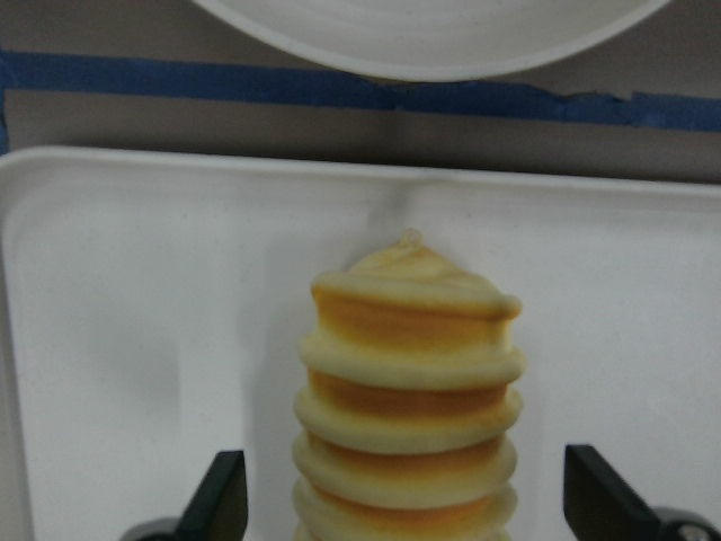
| viewer distance to the spot at (410, 76) (mm) | 124 |
| the spot at (213, 60) observed depth (mm) | 148 |
| farther of the spot at (60, 53) and the spot at (8, 516) | spot at (8, 516) |
